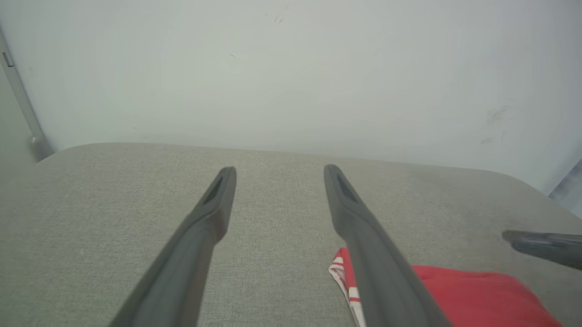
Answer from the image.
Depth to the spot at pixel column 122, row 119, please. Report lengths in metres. I'd estimate 0.633 metres.
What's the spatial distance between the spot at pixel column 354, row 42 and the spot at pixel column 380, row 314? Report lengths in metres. Somewhere around 0.620 metres.
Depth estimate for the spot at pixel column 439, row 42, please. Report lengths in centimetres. 57.5 centimetres from the camera.
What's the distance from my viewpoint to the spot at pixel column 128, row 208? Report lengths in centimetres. Around 28.8 centimetres.
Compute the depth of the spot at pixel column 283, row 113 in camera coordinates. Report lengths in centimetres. Estimated at 64.3 centimetres.
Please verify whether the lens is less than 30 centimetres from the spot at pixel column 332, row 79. no
